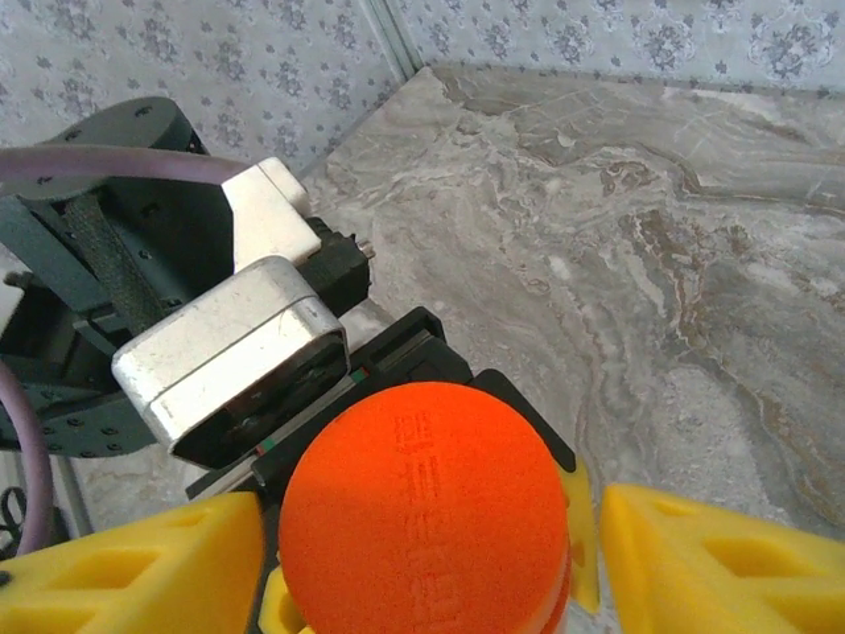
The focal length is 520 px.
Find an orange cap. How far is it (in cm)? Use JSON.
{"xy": [424, 521], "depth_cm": 8.2}
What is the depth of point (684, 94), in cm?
52.3
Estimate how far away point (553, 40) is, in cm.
61.7
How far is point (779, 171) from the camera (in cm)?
42.0
